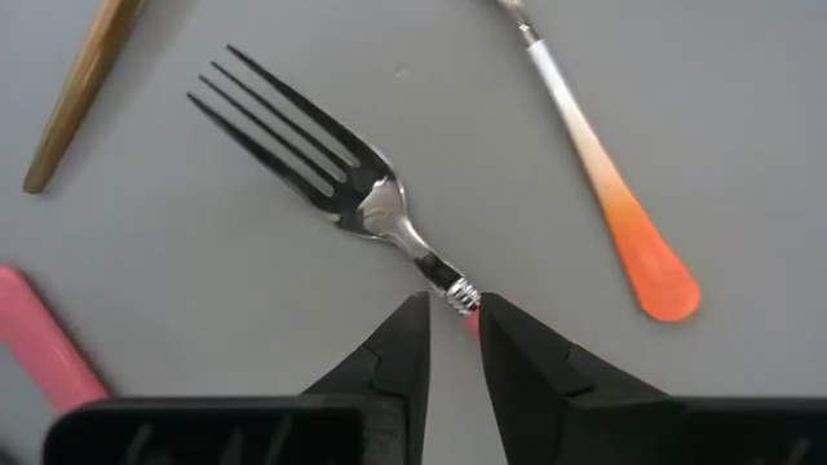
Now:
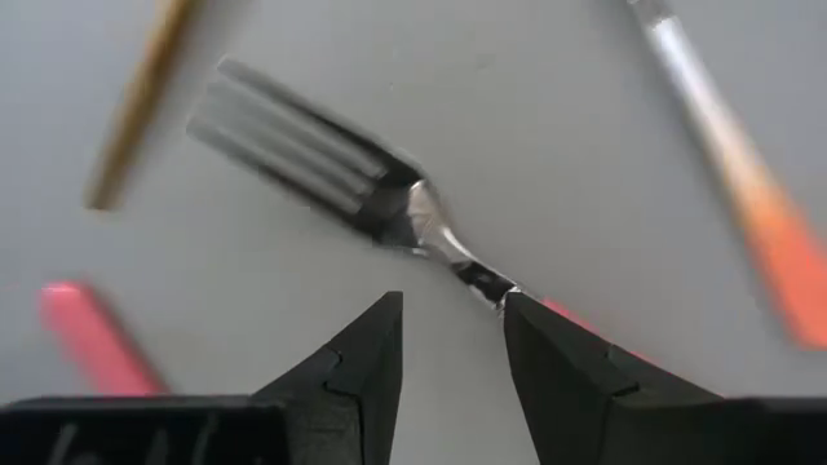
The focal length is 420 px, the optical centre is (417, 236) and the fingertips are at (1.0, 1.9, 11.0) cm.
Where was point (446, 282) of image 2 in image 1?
[408, 274]
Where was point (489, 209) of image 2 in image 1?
[437, 204]
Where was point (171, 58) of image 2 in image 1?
[122, 37]
